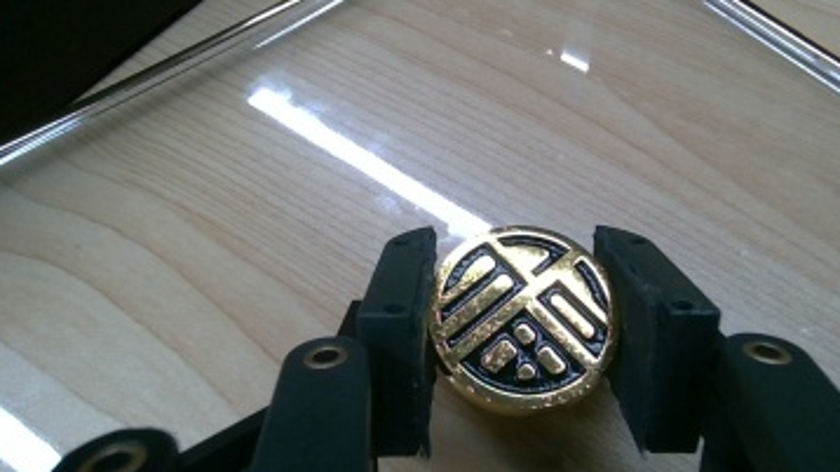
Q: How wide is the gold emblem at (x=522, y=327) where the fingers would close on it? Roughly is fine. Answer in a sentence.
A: Measured across, the gold emblem at (x=522, y=327) comes to 3 cm.
